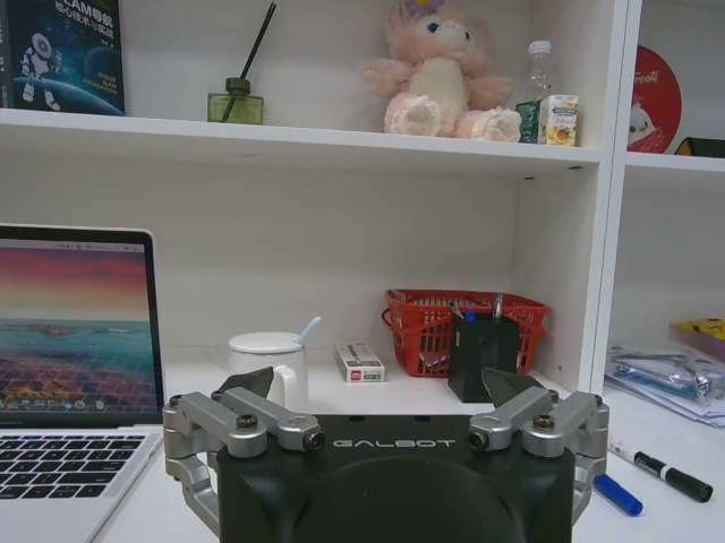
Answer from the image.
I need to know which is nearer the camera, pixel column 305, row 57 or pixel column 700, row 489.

pixel column 700, row 489

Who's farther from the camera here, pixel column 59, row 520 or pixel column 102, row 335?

pixel column 102, row 335

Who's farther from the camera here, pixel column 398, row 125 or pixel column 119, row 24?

pixel column 119, row 24

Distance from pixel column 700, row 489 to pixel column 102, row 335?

554 mm

